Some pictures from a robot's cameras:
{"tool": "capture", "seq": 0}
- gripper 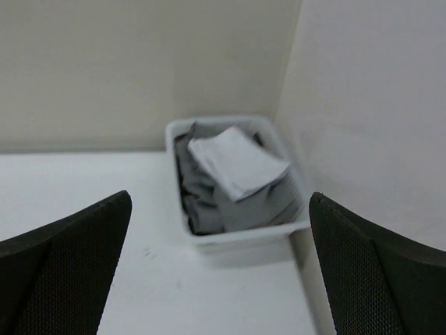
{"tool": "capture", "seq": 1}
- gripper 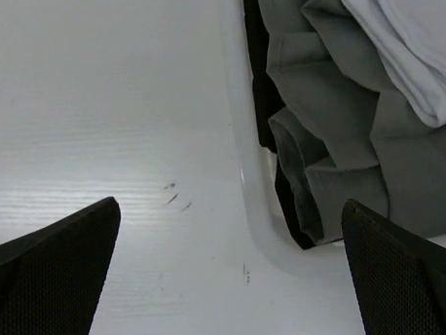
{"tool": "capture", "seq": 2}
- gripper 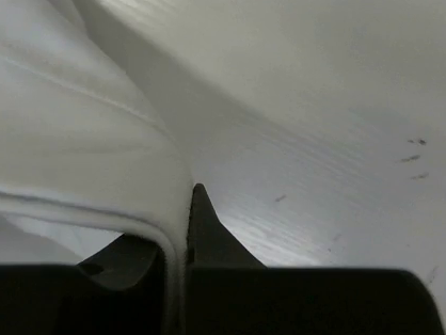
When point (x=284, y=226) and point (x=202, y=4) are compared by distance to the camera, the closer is point (x=202, y=4).
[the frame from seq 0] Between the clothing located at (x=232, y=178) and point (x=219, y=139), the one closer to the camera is the clothing located at (x=232, y=178).
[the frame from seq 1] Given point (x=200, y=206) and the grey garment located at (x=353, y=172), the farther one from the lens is point (x=200, y=206).
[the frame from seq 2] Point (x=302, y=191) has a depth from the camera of 0.262 m.
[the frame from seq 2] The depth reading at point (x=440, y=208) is 0.269 m.
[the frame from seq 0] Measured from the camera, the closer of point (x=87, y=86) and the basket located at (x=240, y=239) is the basket located at (x=240, y=239).
